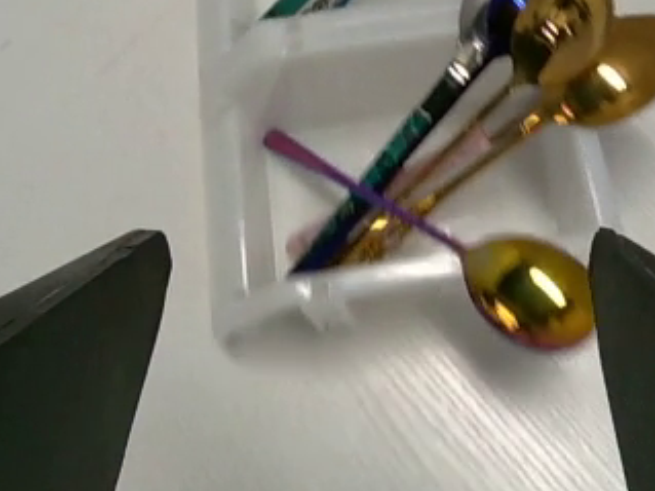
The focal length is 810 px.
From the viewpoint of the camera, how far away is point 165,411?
0.40 metres

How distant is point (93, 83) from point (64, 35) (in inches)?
1.49

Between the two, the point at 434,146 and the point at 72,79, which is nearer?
the point at 434,146

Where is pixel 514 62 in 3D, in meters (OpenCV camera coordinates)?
(0.081, -0.079, 0.336)

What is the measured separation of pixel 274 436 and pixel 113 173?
163 mm

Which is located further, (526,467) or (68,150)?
(68,150)

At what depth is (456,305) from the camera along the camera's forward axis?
39.4 cm

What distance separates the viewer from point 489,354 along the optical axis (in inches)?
15.19

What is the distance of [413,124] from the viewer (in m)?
0.36

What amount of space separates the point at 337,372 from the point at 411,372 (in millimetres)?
35

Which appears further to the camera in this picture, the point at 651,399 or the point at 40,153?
the point at 40,153

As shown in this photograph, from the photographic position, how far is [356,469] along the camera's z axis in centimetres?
38.0

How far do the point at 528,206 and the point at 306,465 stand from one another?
0.537 ft

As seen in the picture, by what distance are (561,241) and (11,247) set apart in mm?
282

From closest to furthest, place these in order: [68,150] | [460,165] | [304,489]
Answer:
1. [460,165]
2. [304,489]
3. [68,150]

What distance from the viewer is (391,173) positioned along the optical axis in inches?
14.41

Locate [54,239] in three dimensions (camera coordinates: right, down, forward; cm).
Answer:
(-14.0, -0.4, 43.3)

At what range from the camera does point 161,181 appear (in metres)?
0.43

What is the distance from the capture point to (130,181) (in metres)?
0.44

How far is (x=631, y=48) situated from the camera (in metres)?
0.33

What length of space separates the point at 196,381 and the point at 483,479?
14.3cm

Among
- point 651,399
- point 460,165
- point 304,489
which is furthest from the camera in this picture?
point 304,489

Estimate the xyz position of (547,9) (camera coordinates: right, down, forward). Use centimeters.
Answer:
(9.1, -9.8, 32.0)
